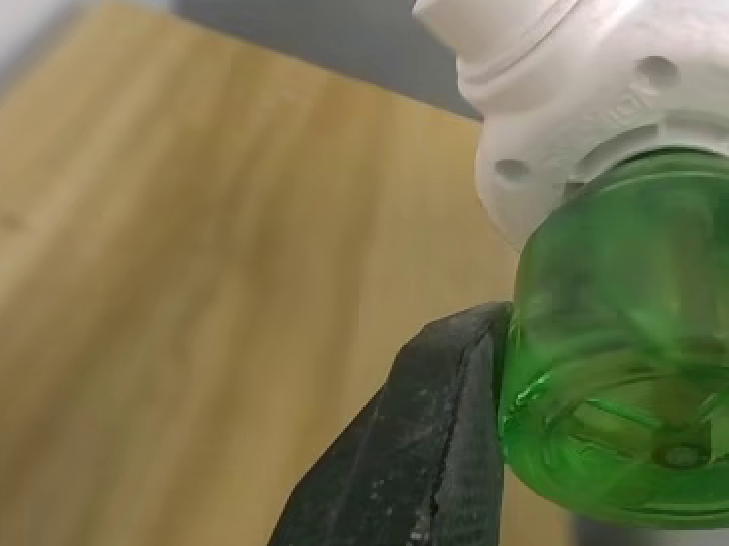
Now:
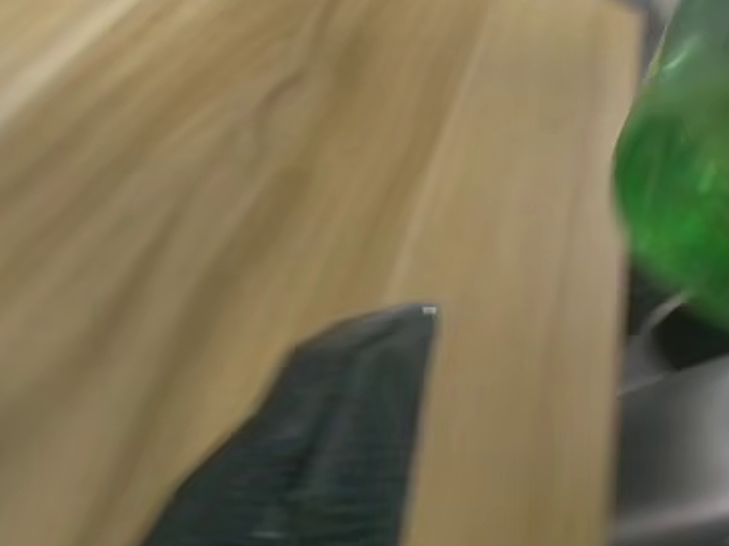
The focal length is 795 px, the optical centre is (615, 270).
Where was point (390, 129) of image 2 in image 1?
[310, 321]
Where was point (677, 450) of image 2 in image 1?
out of view
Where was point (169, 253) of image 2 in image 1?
[111, 514]
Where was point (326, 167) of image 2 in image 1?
[254, 379]
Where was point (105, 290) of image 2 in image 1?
out of view
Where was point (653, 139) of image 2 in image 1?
moved
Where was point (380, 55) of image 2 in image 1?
[288, 245]
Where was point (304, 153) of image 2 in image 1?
[229, 369]
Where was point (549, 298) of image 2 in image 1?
hidden
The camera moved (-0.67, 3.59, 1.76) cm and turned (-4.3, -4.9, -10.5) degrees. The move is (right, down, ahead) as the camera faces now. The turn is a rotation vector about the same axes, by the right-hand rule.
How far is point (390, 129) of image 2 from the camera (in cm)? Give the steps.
Same point in image 1: (310, 321)
Lens distortion: small
With the camera's turn undone = (310, 321) rotated by (4.3, 4.9, 10.5) degrees = (387, 212)
Parallax in y = 212 − 129 = 83 px
Pixels from centre = 212 − 270 = -58 px
Depth = (focal length × move down − pixels from centre × move ahead) / parallax = (795 × 3.59 − (-58) × 1.76) / 83 = (2854.05 − (-102.08)) / 83 = 2956.13 / 83 = 35.6 cm
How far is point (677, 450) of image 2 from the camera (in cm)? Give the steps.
Same point in image 1: out of view, so can't triangulate
Depth by eye ≈ 41.4 cm
